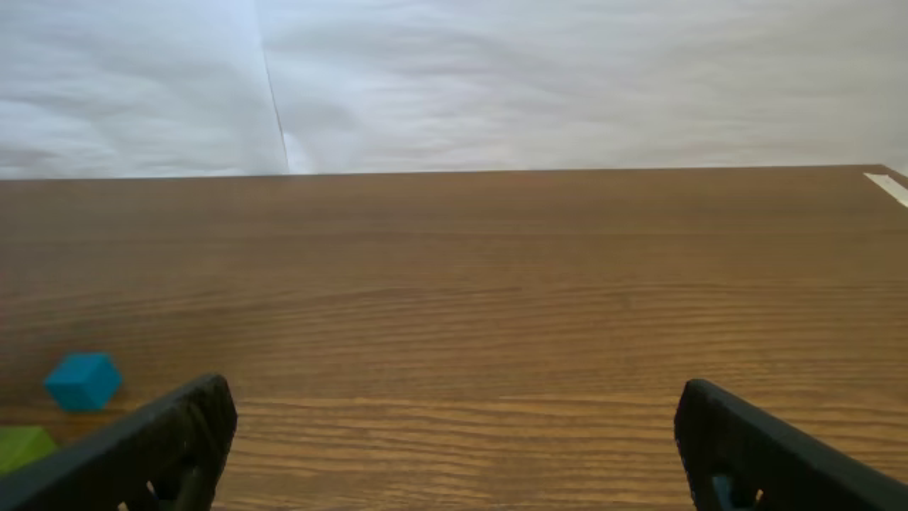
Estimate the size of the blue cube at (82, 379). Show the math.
Real size ≈ 4.0 cm
Endpoints: (82, 352), (82, 412)
Size in the image = 412 - 352 = 60 px
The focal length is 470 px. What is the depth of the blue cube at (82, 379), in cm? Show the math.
Depth = focal length × real size / size in the image = 470 × 4.0 / 60 = 31.3 cm
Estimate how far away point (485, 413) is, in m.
0.297
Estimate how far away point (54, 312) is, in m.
0.399
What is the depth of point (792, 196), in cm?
53.8
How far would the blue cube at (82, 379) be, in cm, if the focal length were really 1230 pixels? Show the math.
Depth = focal length × real size / size in the image = 1230 × 4.0 / 60 = 82.0 cm
